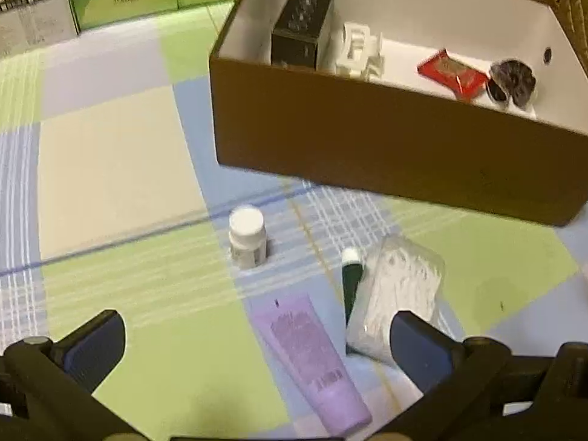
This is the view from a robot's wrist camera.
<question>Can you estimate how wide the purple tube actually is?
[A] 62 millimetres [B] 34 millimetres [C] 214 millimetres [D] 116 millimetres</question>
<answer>[B] 34 millimetres</answer>
